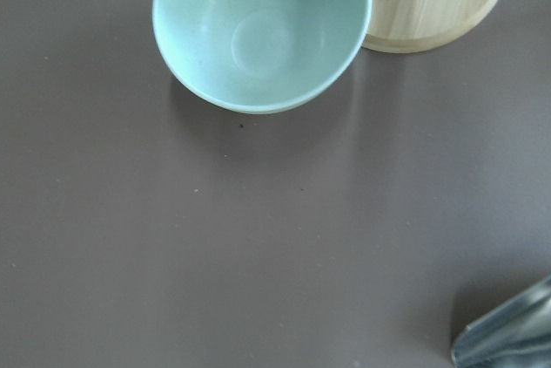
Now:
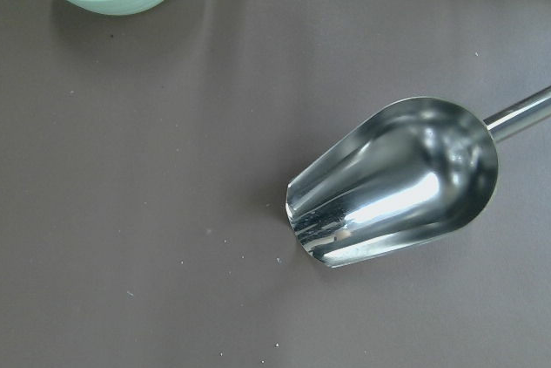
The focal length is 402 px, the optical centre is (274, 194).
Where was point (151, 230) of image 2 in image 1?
[289, 357]
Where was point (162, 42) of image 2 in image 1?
[301, 136]
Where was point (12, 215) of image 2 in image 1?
[131, 328]
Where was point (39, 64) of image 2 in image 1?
[158, 155]
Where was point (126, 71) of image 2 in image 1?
[259, 168]
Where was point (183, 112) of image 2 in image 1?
[325, 221]
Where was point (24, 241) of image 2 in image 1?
[145, 359]
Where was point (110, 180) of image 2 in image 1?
[242, 296]
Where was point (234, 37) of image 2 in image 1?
[386, 134]
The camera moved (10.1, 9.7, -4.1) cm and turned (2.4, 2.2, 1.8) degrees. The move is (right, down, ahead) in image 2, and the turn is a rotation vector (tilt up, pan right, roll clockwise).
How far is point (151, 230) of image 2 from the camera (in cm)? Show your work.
In image 1: (289, 357)
Lens distortion: small
Without the rotation = (289, 357) rotated by (-2.4, -2.2, -1.8) degrees = (279, 376)
Disparity in y = 376 - 230 = 146 px
Pixels from centre = 376 - 194 = 182 px
Depth = (focal length * move down - pixels from centre * move ahead) / disparity = (402 * 9.7 - 182 * (-4.1)) / 146 = (3899.4 - (-746.2)) / 146 = 4645.6 / 146 = 31.8 cm
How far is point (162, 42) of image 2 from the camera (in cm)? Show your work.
In image 1: (301, 136)
Lens distortion: small
Without the rotation = (301, 136) rotated by (-2.4, -2.2, -1.8) degrees = (284, 153)
Disparity in x = 284 - 162 = 122 px
Pixels from centre = 284 - 274 = 10 px
Depth = (focal length * move right - pixels from centre * move ahead) / disparity = (402 * 10.1 - 10 * (-4.1)) / 122 = (4060.2 - (-41)) / 122 = 4101.2 / 122 = 33.6 cm
